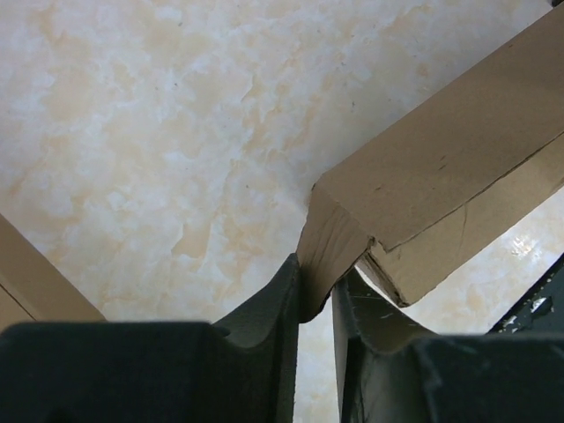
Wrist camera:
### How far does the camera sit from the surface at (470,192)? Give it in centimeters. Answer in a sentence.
From where the picture was taken, the surface at (470,192) is about 10.6 cm away.

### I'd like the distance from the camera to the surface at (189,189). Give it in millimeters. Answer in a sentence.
The surface at (189,189) sits 353 mm from the camera.

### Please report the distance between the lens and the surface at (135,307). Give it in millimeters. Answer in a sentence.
Seen from the camera, the surface at (135,307) lies at a depth of 351 mm.

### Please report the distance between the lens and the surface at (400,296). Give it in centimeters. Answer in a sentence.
The estimated depth of the surface at (400,296) from the camera is 16.5 cm.

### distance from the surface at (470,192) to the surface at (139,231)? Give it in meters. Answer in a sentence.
A string stretched from the surface at (470,192) to the surface at (139,231) would measure 0.309 m.

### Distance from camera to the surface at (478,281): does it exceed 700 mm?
No.

